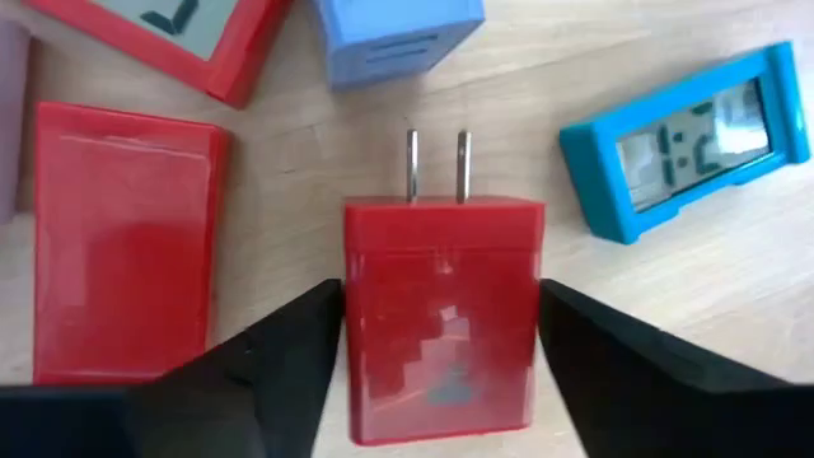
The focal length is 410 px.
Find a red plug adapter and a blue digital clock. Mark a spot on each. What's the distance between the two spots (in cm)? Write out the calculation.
Red plug adapter: at (445, 319), depth ≈ 8.9 cm
Blue digital clock: at (687, 141), depth ≈ 11.2 cm
Gap across the image ≈ 8.1 cm
Depth gap = 11.2 - 8.9 = 2.3 cm
Straight-line distance = √(gap across the image² + depth gap²) = √(8.1² + 2.3²) = 8.4 cm
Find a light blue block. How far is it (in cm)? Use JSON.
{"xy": [401, 40], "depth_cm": 6.6}
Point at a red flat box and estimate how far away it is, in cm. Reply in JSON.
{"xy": [121, 242], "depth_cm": 8.5}
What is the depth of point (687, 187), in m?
0.11
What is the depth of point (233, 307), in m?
0.11
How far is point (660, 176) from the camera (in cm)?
11.1
